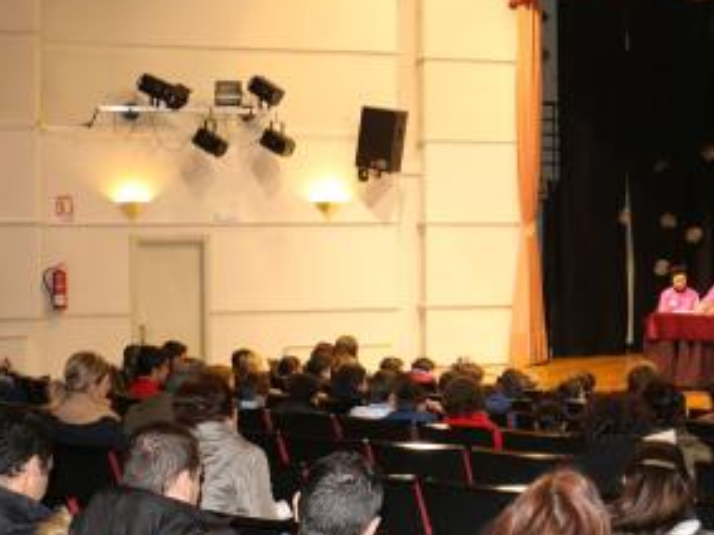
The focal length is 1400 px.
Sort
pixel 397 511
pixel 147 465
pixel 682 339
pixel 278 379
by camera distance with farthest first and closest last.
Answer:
1. pixel 682 339
2. pixel 278 379
3. pixel 397 511
4. pixel 147 465

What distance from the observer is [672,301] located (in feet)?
42.3

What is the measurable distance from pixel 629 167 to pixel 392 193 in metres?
3.05

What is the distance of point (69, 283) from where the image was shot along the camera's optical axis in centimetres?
1309

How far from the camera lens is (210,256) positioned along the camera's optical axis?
1340 centimetres

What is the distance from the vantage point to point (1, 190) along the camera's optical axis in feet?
42.3

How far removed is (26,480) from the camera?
3642 mm

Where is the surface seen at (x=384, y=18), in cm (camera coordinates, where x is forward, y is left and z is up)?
(1387, -28, 245)

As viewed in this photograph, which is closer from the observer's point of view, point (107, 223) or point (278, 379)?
point (278, 379)

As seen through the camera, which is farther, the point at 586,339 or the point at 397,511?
the point at 586,339

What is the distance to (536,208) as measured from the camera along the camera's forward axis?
14024mm

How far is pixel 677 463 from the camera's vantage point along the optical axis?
389 cm

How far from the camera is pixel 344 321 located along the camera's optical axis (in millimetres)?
13701

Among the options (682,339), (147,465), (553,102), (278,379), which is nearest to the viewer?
(147,465)

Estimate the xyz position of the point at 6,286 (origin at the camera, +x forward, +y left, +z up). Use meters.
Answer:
(12.91, 3.11, -0.17)

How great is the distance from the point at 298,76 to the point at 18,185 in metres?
2.79

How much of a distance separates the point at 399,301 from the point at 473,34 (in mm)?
2771

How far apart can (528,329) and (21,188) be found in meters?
4.95

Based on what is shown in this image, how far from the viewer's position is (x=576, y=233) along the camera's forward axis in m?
14.9

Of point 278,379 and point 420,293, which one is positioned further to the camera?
point 420,293

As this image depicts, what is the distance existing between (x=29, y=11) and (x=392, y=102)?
3468mm

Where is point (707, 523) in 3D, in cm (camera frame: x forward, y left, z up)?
(430, -109, -80)

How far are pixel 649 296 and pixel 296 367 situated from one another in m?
7.03
